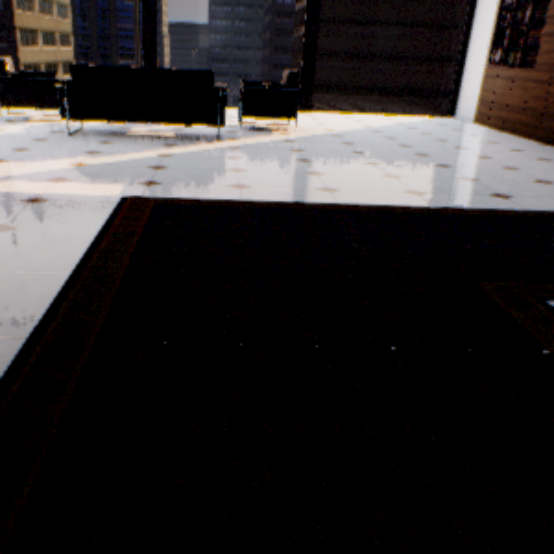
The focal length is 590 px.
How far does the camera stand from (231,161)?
6.30m

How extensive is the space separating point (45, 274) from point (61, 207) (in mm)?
1370

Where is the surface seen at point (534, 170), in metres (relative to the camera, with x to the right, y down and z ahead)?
(2.75, -1.09, 6.79)

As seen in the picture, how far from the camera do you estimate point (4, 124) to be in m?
8.14

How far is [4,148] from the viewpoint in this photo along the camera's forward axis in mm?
6304

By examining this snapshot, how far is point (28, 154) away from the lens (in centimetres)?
607

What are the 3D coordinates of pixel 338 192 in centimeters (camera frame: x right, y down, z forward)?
(49, -67, 511)

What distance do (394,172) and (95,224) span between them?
342 centimetres

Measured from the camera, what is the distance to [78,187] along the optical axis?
4750 mm

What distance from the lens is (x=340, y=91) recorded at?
67173 mm

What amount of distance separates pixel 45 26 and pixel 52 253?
82.1 meters

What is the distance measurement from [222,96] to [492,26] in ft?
20.1

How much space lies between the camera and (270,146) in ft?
24.5

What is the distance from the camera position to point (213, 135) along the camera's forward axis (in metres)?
8.17

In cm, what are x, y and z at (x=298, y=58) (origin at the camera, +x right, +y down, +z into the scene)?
(234, -2757, 8127)

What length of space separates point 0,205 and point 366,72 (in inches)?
2636

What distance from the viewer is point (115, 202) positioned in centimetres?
436

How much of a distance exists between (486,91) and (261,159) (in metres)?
6.34
